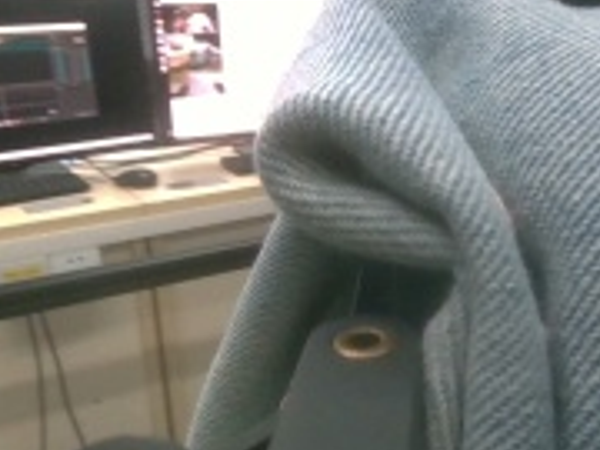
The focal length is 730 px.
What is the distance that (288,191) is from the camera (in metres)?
0.08

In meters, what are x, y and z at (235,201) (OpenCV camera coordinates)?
(-0.123, -0.049, 1.510)

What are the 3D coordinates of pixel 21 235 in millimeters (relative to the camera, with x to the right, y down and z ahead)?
(-461, 14, 1338)

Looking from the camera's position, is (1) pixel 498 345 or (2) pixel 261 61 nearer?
(1) pixel 498 345

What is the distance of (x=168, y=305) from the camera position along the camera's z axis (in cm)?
156.4

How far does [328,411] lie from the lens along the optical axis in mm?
67

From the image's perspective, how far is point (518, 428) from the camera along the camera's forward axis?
7.0 cm

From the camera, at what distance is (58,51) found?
1661mm

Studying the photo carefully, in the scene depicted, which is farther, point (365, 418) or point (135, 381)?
point (135, 381)

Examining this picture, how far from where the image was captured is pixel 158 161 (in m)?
1.76

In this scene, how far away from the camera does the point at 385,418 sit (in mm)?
65

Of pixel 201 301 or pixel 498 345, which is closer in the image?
pixel 498 345

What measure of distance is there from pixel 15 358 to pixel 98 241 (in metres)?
0.26

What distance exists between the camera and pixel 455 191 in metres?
0.07

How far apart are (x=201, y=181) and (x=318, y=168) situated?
1521mm

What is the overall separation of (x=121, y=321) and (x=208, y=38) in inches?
26.86
